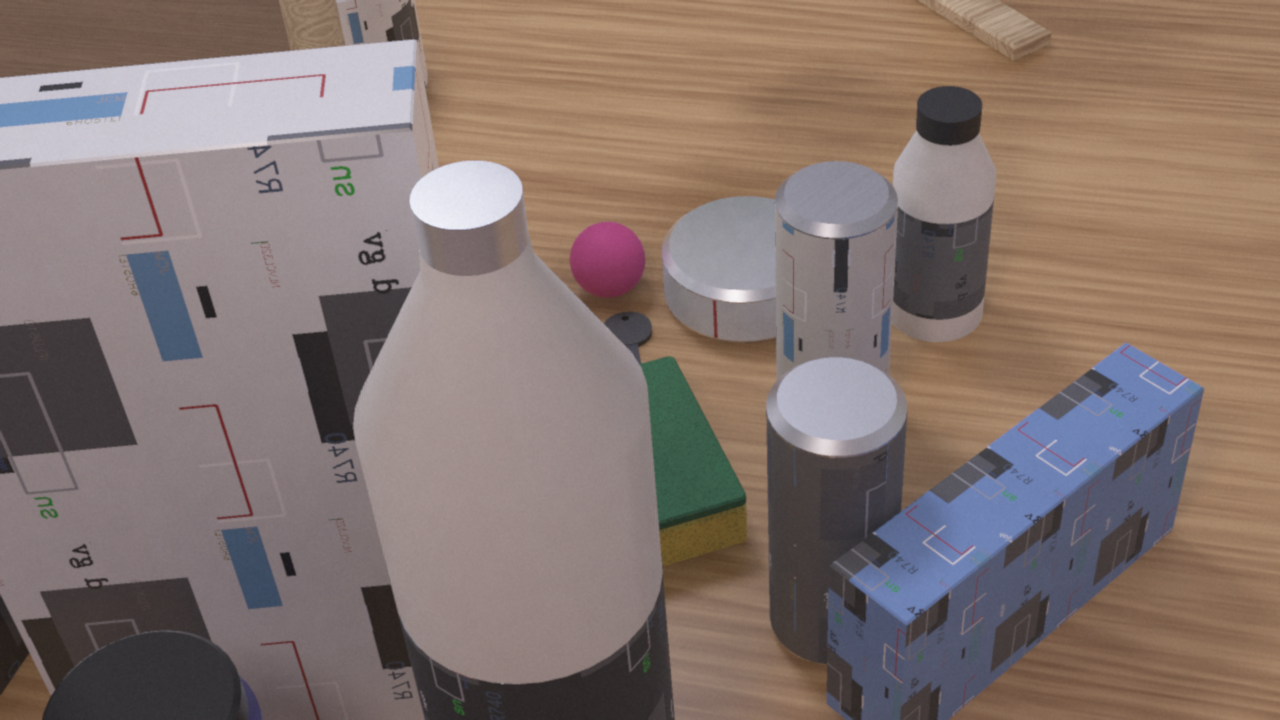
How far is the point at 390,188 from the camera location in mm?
516

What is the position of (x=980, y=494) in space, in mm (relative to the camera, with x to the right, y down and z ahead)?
(132, 52, 658)

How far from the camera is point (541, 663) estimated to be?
0.52m

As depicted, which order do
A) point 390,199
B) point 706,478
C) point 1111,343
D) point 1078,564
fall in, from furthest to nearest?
point 1111,343 → point 706,478 → point 1078,564 → point 390,199

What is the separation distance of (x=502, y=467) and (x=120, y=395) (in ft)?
0.55

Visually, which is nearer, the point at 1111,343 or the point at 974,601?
the point at 974,601

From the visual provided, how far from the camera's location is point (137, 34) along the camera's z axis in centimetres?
251.1

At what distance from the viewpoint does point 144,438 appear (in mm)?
580

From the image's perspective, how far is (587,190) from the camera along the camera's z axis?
966 mm

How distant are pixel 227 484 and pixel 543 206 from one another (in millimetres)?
393

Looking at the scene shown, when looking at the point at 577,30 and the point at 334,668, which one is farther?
the point at 577,30

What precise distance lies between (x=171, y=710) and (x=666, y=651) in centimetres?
16.2

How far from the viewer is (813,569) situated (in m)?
0.67

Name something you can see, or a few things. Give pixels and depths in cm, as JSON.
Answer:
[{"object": "can", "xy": [724, 269], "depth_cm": 85.2}]

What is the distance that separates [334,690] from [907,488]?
277 mm

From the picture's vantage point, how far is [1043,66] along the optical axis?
40.52 inches

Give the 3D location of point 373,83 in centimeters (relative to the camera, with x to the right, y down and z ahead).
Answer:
(-8.2, -8.5, 52.2)

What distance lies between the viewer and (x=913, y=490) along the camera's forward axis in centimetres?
78.1
